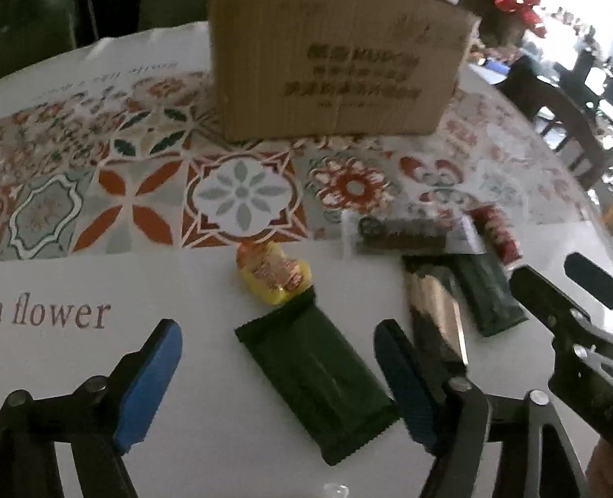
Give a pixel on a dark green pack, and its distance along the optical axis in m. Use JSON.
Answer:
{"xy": [316, 377], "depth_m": 0.150}

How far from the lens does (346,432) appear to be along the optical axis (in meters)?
0.13

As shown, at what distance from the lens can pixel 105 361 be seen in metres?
0.14

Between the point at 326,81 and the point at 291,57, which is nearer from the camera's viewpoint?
the point at 291,57

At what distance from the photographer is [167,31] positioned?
465mm

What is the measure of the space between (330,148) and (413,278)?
14.2 centimetres

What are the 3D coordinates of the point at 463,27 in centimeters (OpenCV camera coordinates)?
(14.6, -19.3, 19.1)

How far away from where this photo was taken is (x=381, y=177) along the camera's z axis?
0.26 m

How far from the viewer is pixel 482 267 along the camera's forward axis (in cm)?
19.9

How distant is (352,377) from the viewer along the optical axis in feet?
0.50

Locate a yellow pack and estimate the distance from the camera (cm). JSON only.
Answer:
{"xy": [274, 273], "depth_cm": 17.1}

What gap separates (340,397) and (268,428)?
1.62 inches

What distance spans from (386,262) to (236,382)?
0.12 meters

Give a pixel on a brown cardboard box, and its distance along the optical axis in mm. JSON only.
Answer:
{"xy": [331, 70], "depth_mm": 212}

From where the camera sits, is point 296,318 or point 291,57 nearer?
point 296,318

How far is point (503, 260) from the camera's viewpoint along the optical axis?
212mm

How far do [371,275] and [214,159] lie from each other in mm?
158

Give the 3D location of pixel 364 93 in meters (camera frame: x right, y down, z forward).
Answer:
(0.054, -0.136, 0.240)

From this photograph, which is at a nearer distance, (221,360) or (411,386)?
(411,386)

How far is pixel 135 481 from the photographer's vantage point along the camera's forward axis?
0.351 feet
